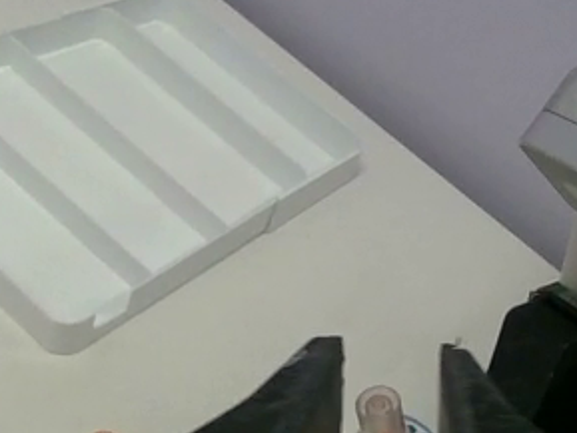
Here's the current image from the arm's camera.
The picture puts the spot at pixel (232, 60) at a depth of 0.817m.
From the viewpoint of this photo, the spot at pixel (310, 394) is 0.114m away.
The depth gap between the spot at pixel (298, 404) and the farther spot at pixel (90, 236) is 0.510m.
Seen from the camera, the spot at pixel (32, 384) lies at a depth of 0.530m.
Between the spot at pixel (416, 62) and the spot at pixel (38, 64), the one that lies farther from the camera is the spot at pixel (416, 62).
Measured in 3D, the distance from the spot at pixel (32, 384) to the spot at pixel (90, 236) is 0.129m.
